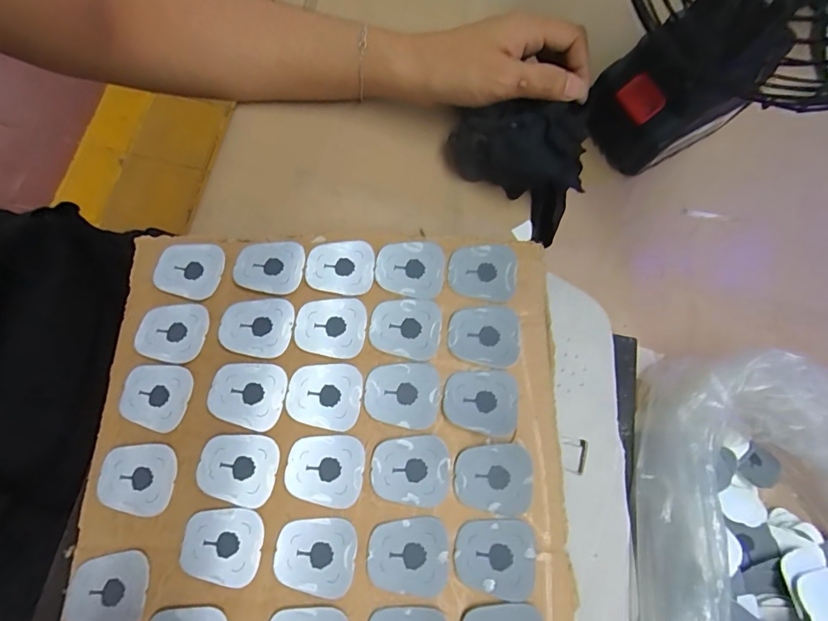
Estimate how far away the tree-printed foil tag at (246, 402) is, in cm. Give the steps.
Endpoints: (207, 397), (284, 397)
Physical size ≈ 4.1 cm
Size in the image = 284 - 207 = 77 px
Focal length ≈ 430 px
Depth = focal length · physical size / size in the image = 430 · 4.1 / 77 = 22.9 cm
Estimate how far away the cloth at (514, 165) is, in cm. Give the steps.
Endpoints: (545, 100), (545, 248)
Physical size ≈ 10.4 cm
Size in the image = 248 - 100 = 148 px
Depth = focal length · physical size / size in the image = 430 · 10.4 / 148 = 30.2 cm
